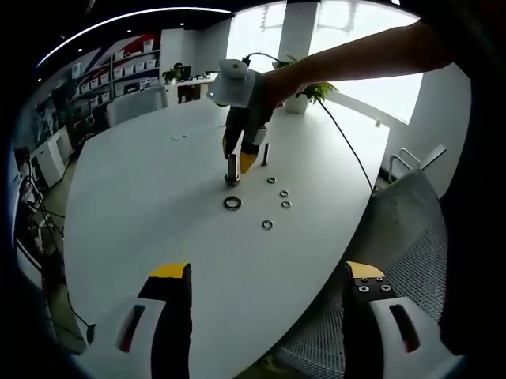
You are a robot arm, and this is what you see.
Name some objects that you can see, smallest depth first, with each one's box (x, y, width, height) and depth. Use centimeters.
small metal nut: [262, 220, 12, 10]; 28.8 cm
small metal bolt: [225, 154, 15, 33]; 34.6 cm
green potted plant: [273, 54, 65, 60]; 86.6 cm
green potted plant: [162, 69, 19, 16]; 230.1 cm

